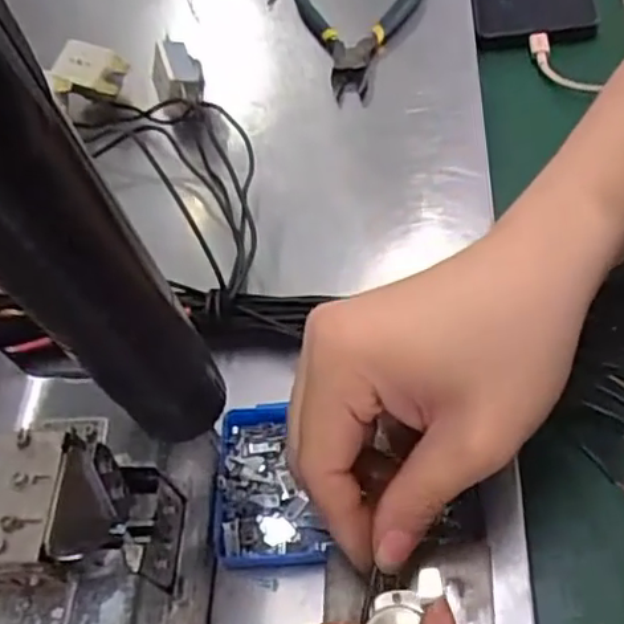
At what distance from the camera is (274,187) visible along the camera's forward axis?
44.3cm

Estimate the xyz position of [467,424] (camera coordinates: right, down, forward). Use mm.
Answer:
(51, 38, 243)

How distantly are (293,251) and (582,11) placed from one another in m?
0.248

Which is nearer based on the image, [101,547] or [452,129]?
[101,547]

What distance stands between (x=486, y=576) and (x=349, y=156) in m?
0.258

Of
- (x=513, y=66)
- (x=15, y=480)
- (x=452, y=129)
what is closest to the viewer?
(x=15, y=480)

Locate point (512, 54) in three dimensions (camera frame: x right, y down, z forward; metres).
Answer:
(0.133, -0.165, 0.507)

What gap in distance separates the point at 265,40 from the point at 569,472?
1.142 feet

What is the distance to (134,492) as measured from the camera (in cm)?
27.4

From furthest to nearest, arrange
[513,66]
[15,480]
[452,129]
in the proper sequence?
1. [513,66]
2. [452,129]
3. [15,480]

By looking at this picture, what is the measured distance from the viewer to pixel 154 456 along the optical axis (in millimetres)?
273

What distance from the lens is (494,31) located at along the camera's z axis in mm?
503

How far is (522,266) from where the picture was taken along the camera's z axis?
0.256m

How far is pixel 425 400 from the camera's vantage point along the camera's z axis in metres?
0.245

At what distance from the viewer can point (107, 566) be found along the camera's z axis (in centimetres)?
25.3

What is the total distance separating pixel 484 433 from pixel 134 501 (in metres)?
0.125

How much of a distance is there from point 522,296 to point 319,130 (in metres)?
0.240

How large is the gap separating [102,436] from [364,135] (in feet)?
0.819

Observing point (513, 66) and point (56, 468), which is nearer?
point (56, 468)

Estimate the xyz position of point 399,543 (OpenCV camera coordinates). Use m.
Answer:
(0.031, 0.082, 0.258)

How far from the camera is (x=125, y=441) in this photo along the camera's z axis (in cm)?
27.6

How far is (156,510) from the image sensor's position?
272mm
